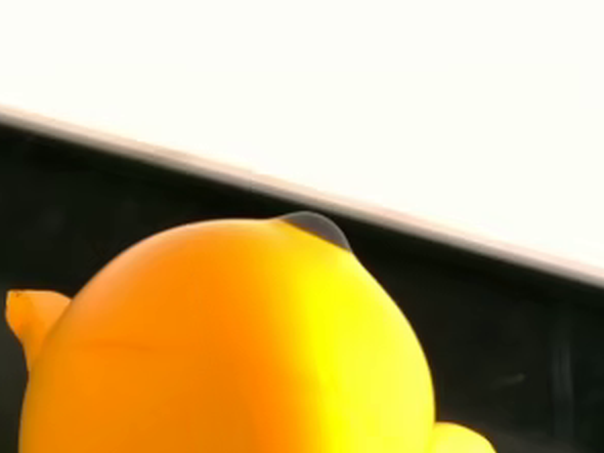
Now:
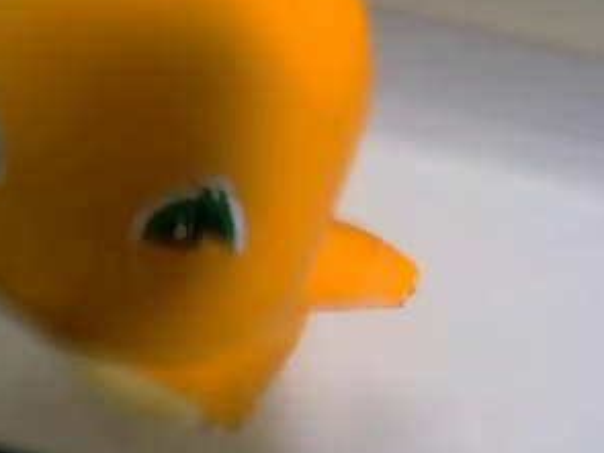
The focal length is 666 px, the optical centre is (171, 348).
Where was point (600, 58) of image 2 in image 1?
out of view
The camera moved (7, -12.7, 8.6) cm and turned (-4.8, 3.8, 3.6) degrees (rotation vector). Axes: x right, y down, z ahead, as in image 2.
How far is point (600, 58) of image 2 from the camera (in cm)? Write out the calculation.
Same point in image 1: out of view, so can't triangulate
Estimated depth ≈ 23.0 cm
